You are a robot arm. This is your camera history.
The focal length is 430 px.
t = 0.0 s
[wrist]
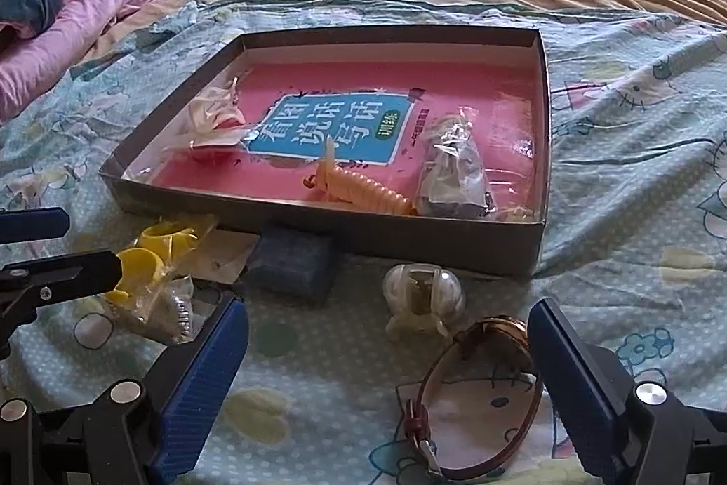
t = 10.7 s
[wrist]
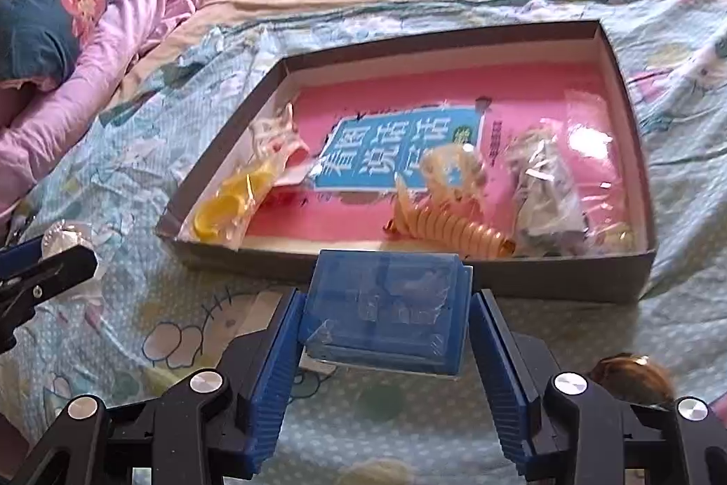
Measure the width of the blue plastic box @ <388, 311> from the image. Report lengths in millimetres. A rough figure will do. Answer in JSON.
{"value_mm": 42}
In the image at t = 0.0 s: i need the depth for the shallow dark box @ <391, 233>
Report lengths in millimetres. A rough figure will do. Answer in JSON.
{"value_mm": 212}
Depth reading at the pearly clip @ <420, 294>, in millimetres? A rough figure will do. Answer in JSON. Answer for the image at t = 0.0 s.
{"value_mm": 183}
